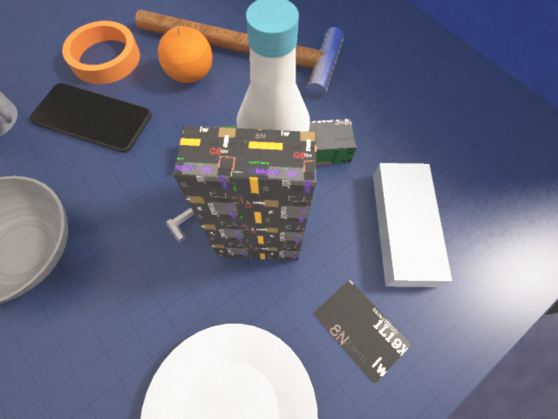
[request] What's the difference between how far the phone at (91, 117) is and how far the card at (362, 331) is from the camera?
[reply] 9.6 cm
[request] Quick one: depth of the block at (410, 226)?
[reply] 35.8 cm
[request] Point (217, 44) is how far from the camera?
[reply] 48.9 cm
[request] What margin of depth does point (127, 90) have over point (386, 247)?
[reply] 10.7 cm
